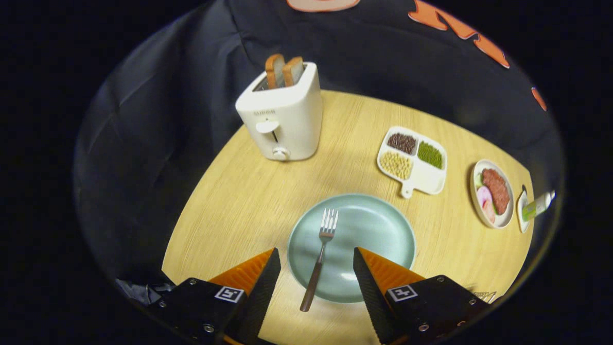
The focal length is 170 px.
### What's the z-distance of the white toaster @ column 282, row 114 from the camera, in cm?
22.3 centimetres

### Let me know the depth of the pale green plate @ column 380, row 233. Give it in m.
0.238 metres

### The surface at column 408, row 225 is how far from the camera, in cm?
21.5 centimetres

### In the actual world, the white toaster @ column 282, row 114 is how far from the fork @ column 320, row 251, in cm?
24.0 centimetres

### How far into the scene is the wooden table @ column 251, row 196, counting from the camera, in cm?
31.3 centimetres

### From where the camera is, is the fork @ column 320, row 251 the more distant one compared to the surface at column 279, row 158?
No

